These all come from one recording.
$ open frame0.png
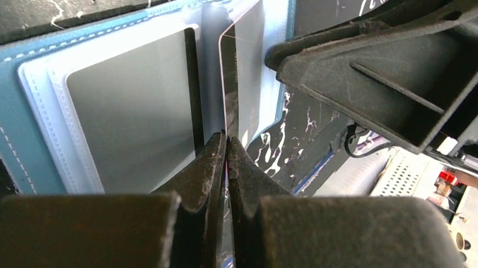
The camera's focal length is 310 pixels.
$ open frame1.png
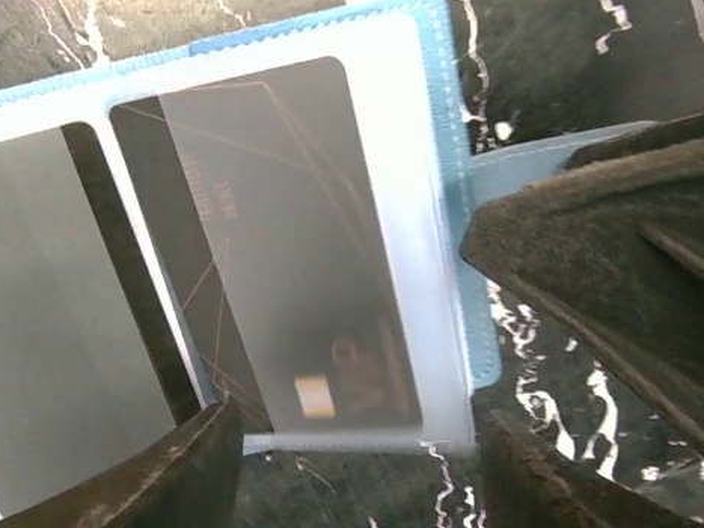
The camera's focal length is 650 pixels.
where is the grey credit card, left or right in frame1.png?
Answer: Left.
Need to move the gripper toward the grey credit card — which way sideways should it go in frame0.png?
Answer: Left.
